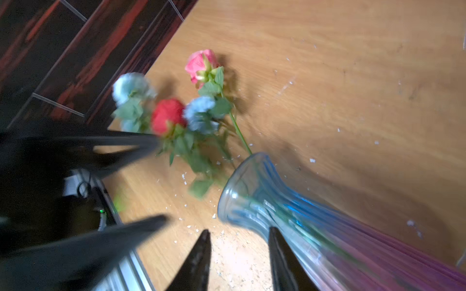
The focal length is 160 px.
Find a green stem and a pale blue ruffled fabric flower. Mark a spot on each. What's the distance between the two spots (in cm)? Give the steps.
Green stem: pixel (233, 119), depth: about 32.0 cm
Pale blue ruffled fabric flower: pixel (203, 103), depth: about 28.3 cm
Offset in the image plane: about 5.7 cm
Depth offset = 32.0 - 28.3 = 3.7 cm
Straight-line distance = sqrt(offset in the image plane^2 + depth offset^2) = sqrt(5.7^2 + 3.7^2) = 6.8 cm
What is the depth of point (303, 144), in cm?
25.4
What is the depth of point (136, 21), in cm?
51.1
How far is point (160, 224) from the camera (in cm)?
11.3
